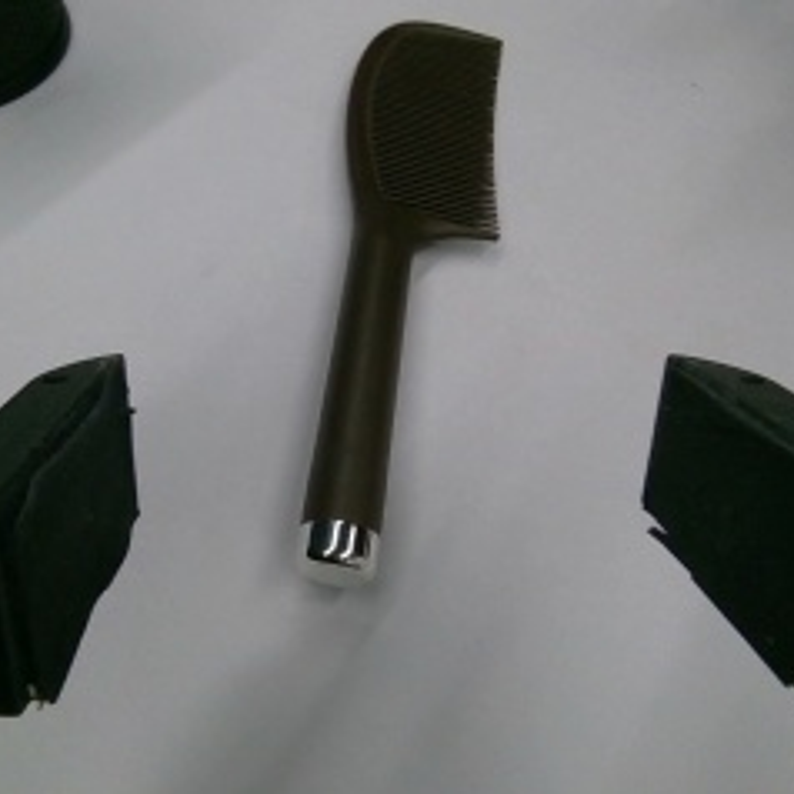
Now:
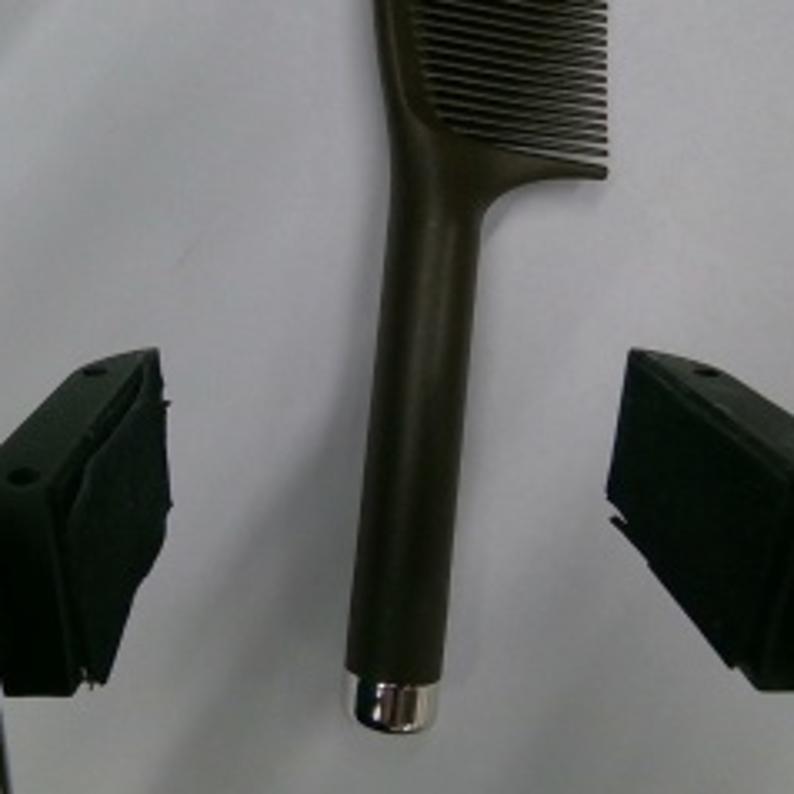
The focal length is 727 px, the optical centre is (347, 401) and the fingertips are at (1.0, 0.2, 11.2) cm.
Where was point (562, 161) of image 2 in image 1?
[465, 225]
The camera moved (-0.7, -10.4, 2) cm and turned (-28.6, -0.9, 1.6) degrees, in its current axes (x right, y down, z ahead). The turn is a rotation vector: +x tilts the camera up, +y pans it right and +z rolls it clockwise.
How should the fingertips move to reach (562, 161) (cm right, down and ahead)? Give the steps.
Same point in image 1: (465, 225)
Lens distortion: small
Corrected for the turn = (465, 225) rotated by (28.6, 0.9, -1.6) degrees = (503, -265)
Parallax in y = -265 - 161 = -426 px
Pixels from centre = -265 - 401 = -666 px
Depth = (focal length · move down - pixels from centre · move ahead) / parallax = (727 · (-10.4) - (-666) · 2) / (-426) = (-7560.8 - (-1332)) / (-426) = -6228.8 / (-426) = 14.6 cm
Right of the camera = (x - centre x) · depth / focal length = (562 - 347) · 14.6 / 727 = 4.3 cm
Down from the camera = (y - centre y) · depth / focal length = (161 - 401) · 14.6 / 727 = -4.8 cm
From the fingertips = (right, down, depth) - fingertips = (4.3, -4.8, 14.6) - (1.0, 0.2, 11.2) = (3.3, -5.0, 3.4) cm
Would closing now pinch that exact spot? no
